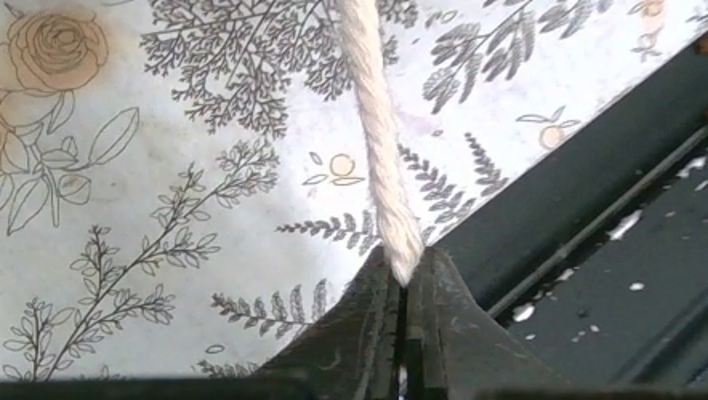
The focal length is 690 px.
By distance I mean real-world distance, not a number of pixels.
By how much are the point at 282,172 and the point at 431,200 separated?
4.9 cm

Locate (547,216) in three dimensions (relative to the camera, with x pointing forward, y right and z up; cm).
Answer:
(23.3, 6.7, -0.6)

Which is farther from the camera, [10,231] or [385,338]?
[10,231]

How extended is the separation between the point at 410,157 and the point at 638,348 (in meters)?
0.105

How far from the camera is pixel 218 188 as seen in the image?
215 mm

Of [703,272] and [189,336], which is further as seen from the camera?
[703,272]

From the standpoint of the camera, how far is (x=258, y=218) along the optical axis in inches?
8.54

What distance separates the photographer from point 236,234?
0.216 meters

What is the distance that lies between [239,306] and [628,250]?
133 mm

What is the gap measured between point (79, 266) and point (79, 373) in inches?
1.22

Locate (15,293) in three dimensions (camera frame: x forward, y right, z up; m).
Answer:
(0.207, -0.095, -0.026)

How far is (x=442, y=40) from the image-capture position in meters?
0.226

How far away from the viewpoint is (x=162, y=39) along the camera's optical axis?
0.213 m

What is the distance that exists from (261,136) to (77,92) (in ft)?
0.178

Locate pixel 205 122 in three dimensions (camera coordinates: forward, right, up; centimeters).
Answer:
(21.5, -4.4, 2.4)

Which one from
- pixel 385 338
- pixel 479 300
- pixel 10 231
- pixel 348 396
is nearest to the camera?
pixel 348 396

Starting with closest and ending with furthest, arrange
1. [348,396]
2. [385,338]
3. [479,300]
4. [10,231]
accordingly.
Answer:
[348,396] < [385,338] < [10,231] < [479,300]

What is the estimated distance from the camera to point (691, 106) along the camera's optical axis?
0.243 m

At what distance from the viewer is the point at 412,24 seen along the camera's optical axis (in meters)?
0.225

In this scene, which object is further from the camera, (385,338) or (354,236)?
(354,236)

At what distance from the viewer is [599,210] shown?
23.7 cm

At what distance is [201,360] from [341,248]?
0.176 feet

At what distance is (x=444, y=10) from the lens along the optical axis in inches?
8.92
